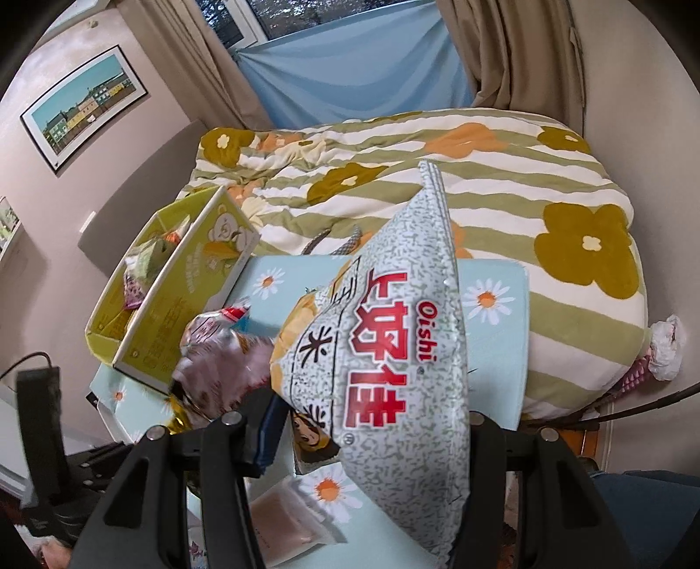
Seen from the camera, which is farther off, point (551, 190) or point (460, 378)?
1. point (551, 190) 2. point (460, 378)
1.
Which has the larger distance to the camera, point (401, 198) or point (222, 104)?
1. point (222, 104) 2. point (401, 198)
1.
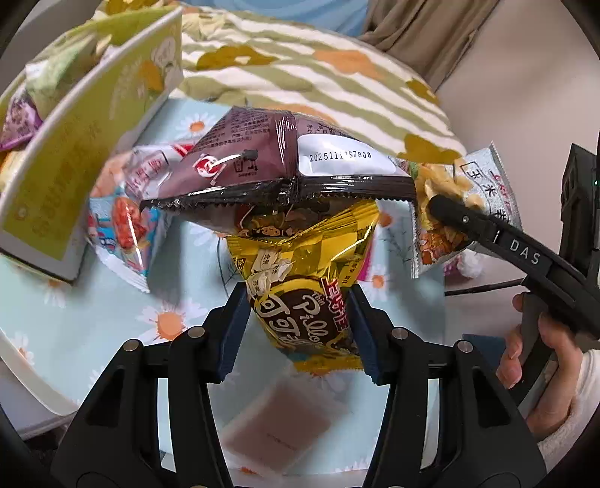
Seen from the camera, which is farther off, point (266, 89) or point (301, 193)?
1. point (266, 89) 2. point (301, 193)
1.
Which has the larger distance to the camera, point (247, 88) or point (327, 49)?
1. point (247, 88) 2. point (327, 49)
2.
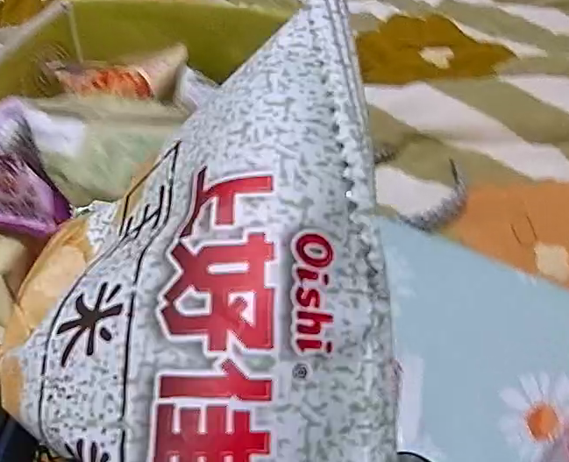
Seen from the camera, which is farther off, point (145, 13) or point (152, 277)?
1. point (152, 277) 2. point (145, 13)
2.
Which has the larger distance to the camera, point (524, 341) or point (495, 209)?
1. point (495, 209) 2. point (524, 341)
1.
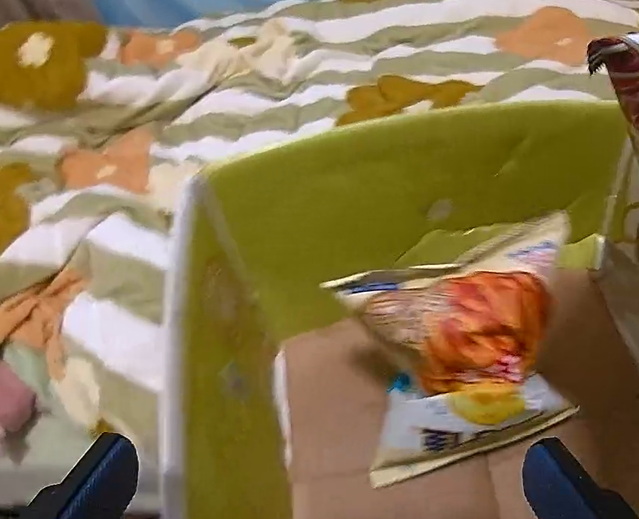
Seen from the camera, which is farther off, point (315, 1) or point (594, 281)?
1. point (594, 281) 2. point (315, 1)
2.
Which has the larger distance to the camera, point (328, 254) or point (236, 385)?
1. point (328, 254) 2. point (236, 385)
1.
